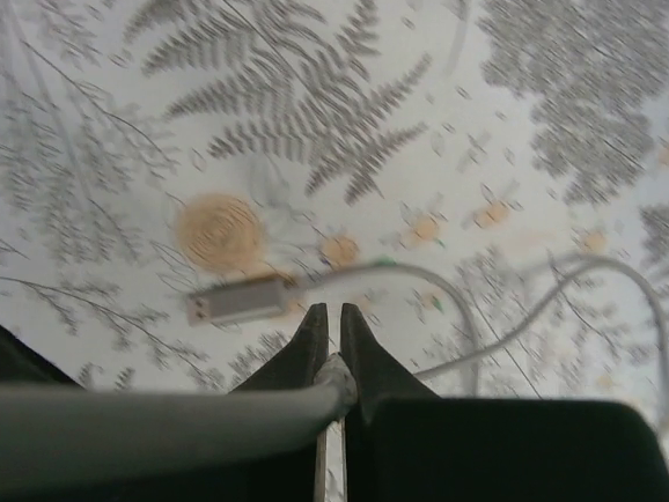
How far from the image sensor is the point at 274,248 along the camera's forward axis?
0.717ft

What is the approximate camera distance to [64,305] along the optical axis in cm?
21.9

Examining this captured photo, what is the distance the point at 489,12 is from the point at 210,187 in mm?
137

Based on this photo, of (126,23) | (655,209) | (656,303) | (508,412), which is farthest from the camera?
(656,303)

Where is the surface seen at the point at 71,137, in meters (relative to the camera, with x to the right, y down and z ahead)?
(-0.107, -0.046, 0.187)

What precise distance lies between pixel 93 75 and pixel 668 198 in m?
0.275

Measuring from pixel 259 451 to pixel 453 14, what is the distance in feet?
0.627

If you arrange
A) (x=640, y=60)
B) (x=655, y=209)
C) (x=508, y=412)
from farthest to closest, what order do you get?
(x=655, y=209) > (x=640, y=60) > (x=508, y=412)

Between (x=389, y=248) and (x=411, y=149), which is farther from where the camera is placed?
(x=389, y=248)

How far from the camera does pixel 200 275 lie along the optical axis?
0.723ft

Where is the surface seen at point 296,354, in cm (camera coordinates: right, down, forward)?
(-0.8, 2.3, 10.0)

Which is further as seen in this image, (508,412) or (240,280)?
(240,280)

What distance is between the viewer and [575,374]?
280 mm

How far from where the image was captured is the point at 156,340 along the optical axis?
0.767 feet

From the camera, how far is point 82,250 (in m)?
0.208

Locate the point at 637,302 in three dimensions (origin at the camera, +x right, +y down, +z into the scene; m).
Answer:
(0.177, 0.030, 0.259)

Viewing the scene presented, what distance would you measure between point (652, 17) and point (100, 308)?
0.925ft

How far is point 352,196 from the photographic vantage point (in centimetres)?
21.1

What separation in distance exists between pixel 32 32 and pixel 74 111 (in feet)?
0.095

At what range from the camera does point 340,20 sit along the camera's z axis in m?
0.179

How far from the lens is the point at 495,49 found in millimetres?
190

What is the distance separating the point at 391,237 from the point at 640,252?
142 mm

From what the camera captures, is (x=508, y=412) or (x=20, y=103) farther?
(x=20, y=103)
